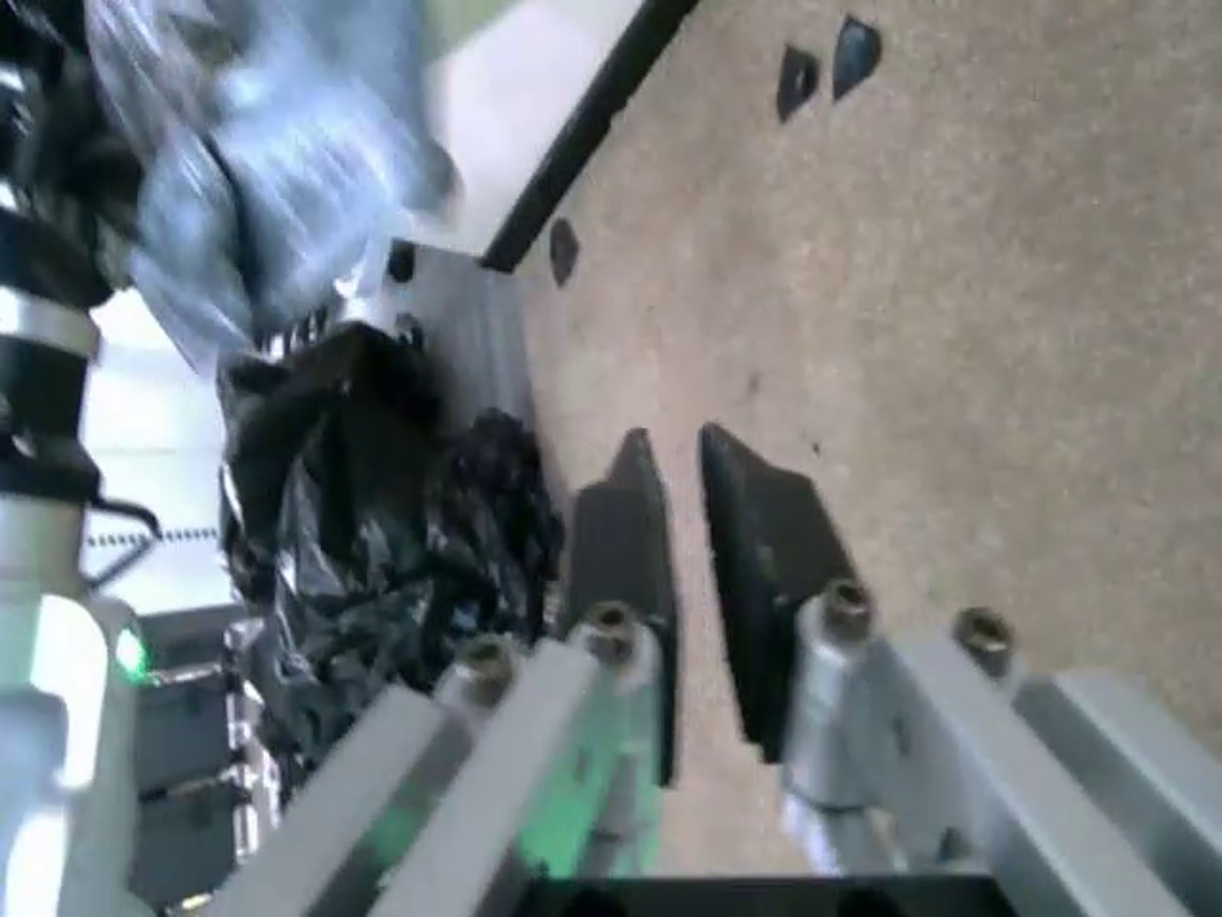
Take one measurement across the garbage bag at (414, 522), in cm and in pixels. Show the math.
Physical size ≈ 47.3 cm
Endpoints: (233, 577), (542, 484)
Size in the image = sqrt((542 - 233)^2 + (577 - 484)^2) = 323 px
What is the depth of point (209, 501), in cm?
115.1
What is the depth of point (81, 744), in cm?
24.8
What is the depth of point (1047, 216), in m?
0.401
